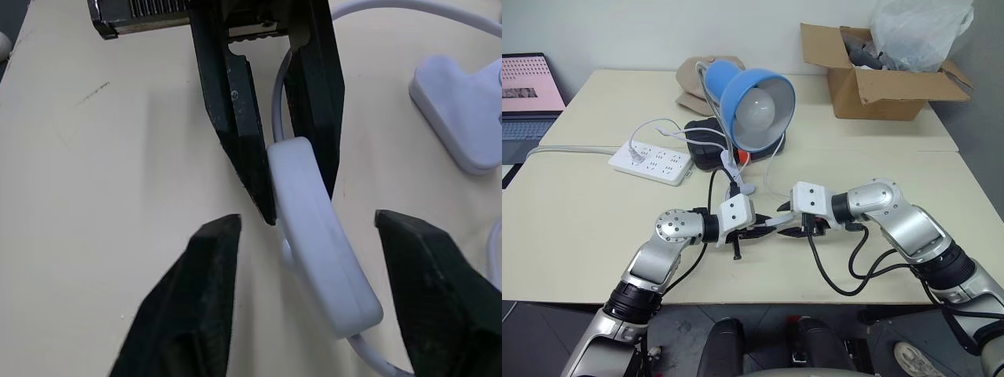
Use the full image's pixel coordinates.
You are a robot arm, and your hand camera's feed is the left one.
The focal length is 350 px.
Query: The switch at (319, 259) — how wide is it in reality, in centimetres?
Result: 1.8 centimeters.
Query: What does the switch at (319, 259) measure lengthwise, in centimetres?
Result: 5.5 centimeters.
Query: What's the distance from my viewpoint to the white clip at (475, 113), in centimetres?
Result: 19.4 centimeters.
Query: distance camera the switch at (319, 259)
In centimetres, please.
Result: 8.6 centimeters.
